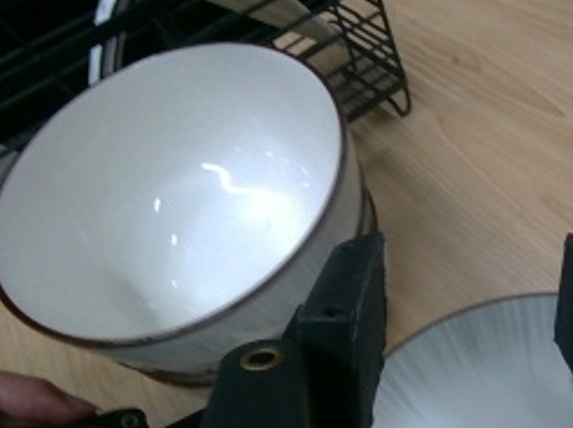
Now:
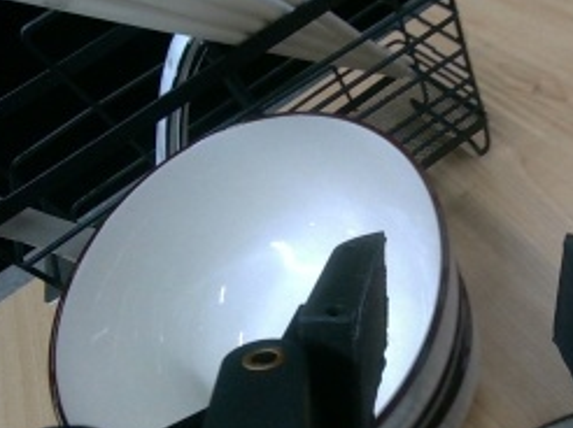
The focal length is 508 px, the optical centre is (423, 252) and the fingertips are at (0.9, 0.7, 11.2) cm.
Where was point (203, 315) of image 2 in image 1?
[136, 231]
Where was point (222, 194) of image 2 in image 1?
[156, 118]
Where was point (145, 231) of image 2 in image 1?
[77, 147]
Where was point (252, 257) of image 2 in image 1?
[184, 180]
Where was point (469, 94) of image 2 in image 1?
[387, 55]
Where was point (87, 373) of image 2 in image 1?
[27, 272]
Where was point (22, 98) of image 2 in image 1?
out of view
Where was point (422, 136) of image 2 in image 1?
[343, 92]
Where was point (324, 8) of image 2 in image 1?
out of view
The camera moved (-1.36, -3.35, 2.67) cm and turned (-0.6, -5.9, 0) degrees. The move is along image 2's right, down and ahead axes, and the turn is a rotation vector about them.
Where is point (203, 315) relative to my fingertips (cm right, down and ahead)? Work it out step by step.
Same point in image 1: (136, 231)
Lens distortion: small
Without the rotation = (136, 231) rotated by (0.6, 5.9, 0) degrees = (201, 227)
Parallax in y = 227 − 315 = -88 px
Pixels from centre = 227 − 252 = -25 px
Depth = (focal length × move down − pixels from centre × move ahead) ÷ parallax = (508 × (-3.35) − (-25) × 2.67) ÷ (-88) = (-1701.8 − (-66.75)) ÷ (-88) = -1635.05 ÷ (-88) = 18.6 cm
Right of the camera = (x − centre x) × depth ÷ focal length = (203 − 423) × 18.6 ÷ 508 = -8.1 cm
Down from the camera = (y − centre y) × depth ÷ focal length = (315 − 252) × 18.6 ÷ 508 = 2.3 cm
From the fingertips = (right, down, depth) − fingertips = (-8.1, 2.3, 18.6) − (0.9, 0.7, 11.2) = (-9.0, 1.6, 7.4) cm
Is that point where the fingertips would close? no
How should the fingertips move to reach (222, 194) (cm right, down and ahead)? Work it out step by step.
Same point in image 1: (156, 118)
Lens distortion: small
Without the rotation = (156, 118) rotated by (0.6, 5.9, 0) degrees = (219, 119)
Parallax in y = 119 − 194 = -75 px
Pixels from centre = 119 − 252 = -133 px
Depth = (focal length × move down − pixels from centre × move ahead) ÷ parallax = (508 × (-3.35) − (-133) × 2.67) ÷ (-75) = (-1701.8 − (-355.11)) ÷ (-75) = -1346.69 ÷ (-75) = 18.0 cm
Right of the camera = (x − centre x) × depth ÷ focal length = (222 − 423) × 18.0 ÷ 508 = -7.1 cm
Down from the camera = (y − centre y) × depth ÷ focal length = (194 − 252) × 18.0 ÷ 508 = -2.1 cm
From the fingertips = (right, down, depth) − fingertips = (-7.1, -2.1, 18.0) − (0.9, 0.7, 11.2) = (-8.0, -2.8, 6.8) cm
Is that point where the fingertips would close? no
